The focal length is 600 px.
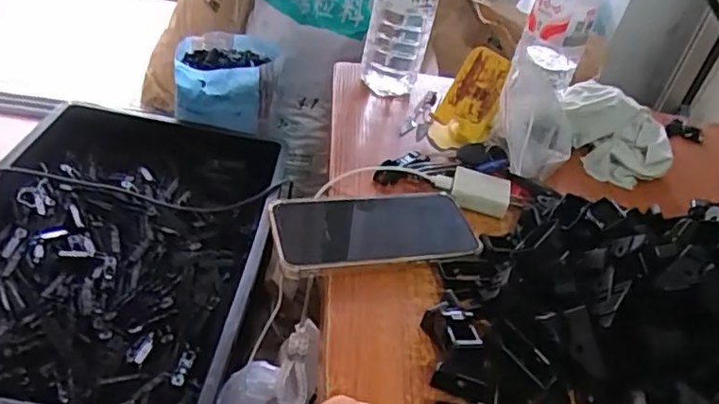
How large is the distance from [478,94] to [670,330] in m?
0.311

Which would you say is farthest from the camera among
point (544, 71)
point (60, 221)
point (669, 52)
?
point (669, 52)

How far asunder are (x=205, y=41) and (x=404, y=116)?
0.606 metres

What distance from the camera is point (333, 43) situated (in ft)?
3.784

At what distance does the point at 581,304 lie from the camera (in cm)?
40.0

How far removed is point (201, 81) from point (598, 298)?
0.812m

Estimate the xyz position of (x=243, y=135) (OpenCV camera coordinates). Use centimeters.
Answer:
(-21.1, -12.2, 109.6)

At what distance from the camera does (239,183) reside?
1.097 m

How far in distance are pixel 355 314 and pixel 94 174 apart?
0.743 metres

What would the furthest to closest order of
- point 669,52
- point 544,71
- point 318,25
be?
point 669,52 → point 318,25 → point 544,71

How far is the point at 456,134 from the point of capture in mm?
624

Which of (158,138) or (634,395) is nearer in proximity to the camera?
(634,395)

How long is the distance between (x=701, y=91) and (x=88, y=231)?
141.0cm

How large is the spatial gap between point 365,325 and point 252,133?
2.419ft

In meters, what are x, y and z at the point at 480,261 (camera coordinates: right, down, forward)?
(0.095, 0.047, 0.471)

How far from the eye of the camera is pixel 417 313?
0.442 meters

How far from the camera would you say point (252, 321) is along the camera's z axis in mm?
1142

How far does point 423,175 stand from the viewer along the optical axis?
0.562 m

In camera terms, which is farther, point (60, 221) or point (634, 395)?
point (60, 221)

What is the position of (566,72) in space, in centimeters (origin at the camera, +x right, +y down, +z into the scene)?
(22.0, -13.8, 63.0)

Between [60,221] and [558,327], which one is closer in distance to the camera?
[558,327]

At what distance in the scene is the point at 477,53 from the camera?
0.591 m

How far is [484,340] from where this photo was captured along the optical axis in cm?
38.2
